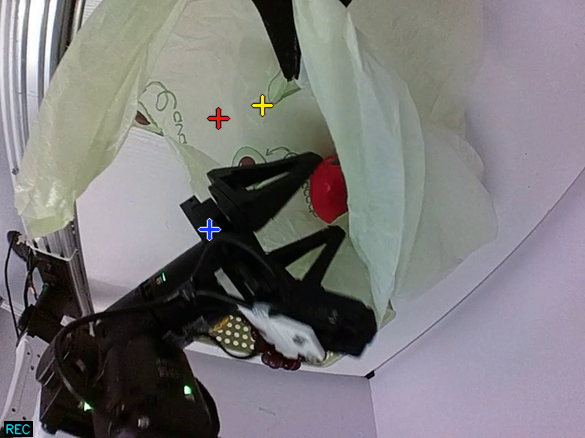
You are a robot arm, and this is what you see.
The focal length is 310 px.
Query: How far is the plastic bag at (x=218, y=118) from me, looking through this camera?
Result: 28.6 cm
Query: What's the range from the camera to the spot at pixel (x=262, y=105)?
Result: 28.4 cm
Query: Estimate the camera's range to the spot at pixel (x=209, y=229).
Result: 18.0 cm
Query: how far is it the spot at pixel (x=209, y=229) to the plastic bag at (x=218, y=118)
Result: 15.4 cm
